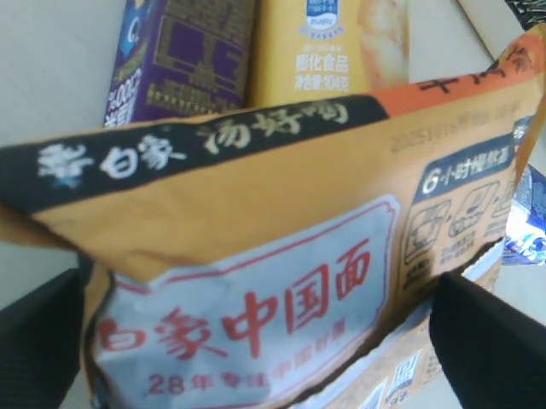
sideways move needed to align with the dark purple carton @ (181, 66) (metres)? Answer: Centering the tool tip on the dark purple carton @ (181, 66) calls for a sideways translation of 0.023 metres left.
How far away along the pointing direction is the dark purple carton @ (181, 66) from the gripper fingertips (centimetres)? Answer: For the fingertips to be even with the dark purple carton @ (181, 66), the arm must advance 1.7 centimetres.
